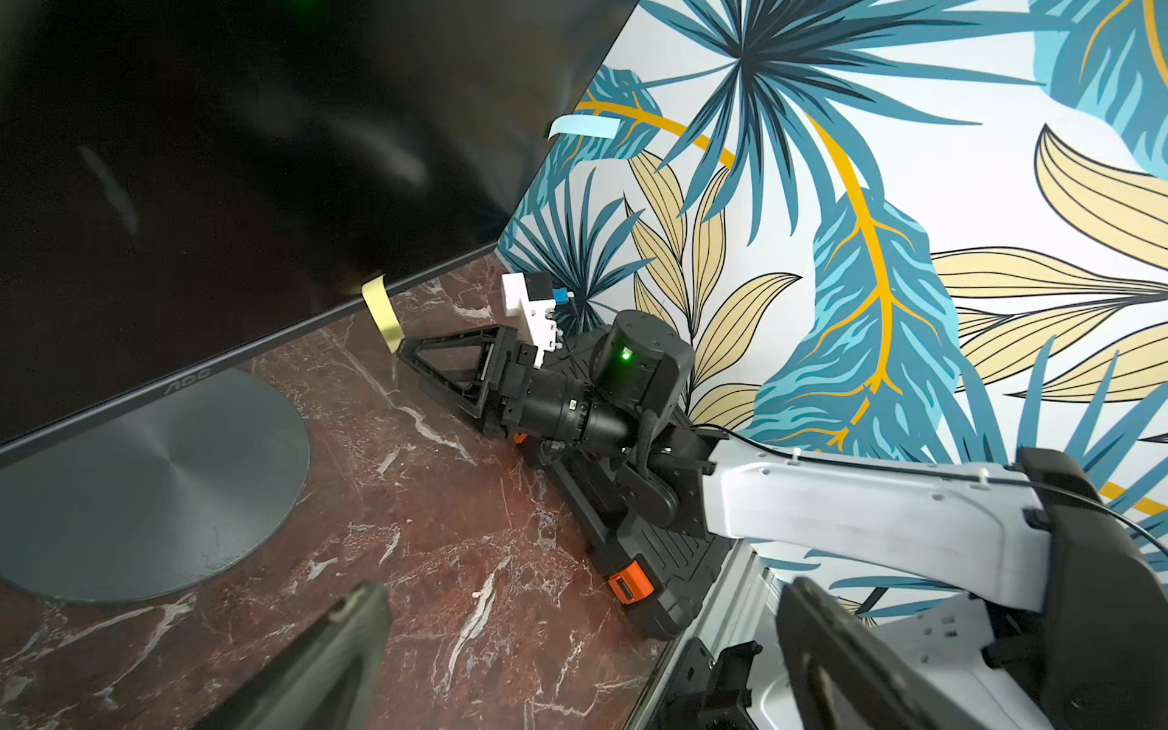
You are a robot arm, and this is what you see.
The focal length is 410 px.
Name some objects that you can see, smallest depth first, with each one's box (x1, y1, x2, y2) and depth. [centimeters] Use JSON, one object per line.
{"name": "black computer monitor", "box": [0, 0, 635, 600], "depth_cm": 16.5}
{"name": "white plastic part", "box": [502, 273, 558, 368], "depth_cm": 37.2}

